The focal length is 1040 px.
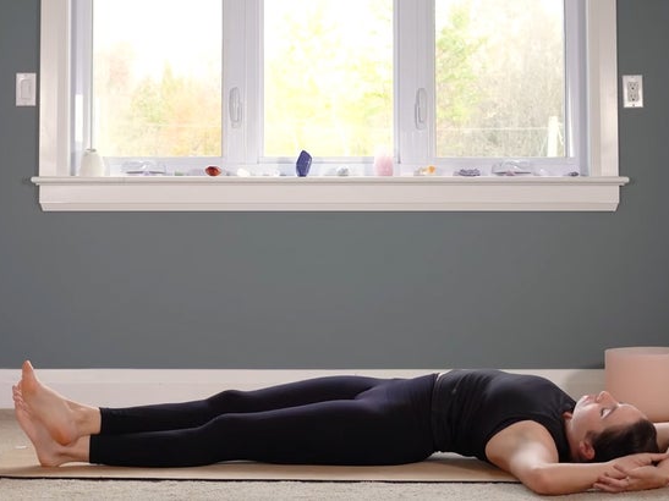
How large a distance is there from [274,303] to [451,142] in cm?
92

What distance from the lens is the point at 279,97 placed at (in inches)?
157

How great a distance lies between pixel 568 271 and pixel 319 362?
972 mm

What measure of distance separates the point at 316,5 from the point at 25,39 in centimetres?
110

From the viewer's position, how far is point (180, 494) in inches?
91.1

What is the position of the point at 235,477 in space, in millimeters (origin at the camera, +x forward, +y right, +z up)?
(2478, -236, -541)

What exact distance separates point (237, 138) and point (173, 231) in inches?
17.2

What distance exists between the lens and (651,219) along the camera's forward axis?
12.6 ft

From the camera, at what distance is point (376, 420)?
2.52 meters

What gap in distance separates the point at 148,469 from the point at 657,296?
2128mm

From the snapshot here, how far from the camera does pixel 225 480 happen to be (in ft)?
8.06

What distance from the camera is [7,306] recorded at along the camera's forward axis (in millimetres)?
3835

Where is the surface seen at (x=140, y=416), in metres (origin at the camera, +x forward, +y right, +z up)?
(2.58, -0.48, -0.41)

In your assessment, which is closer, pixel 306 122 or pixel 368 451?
pixel 368 451

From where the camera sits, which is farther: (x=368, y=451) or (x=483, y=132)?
(x=483, y=132)

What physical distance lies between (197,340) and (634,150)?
1.76 meters

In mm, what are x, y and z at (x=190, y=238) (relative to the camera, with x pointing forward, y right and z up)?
(3837, -533, 43)

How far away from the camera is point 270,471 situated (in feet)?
8.40

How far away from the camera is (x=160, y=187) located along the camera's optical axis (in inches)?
150

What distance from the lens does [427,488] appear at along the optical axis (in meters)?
2.42
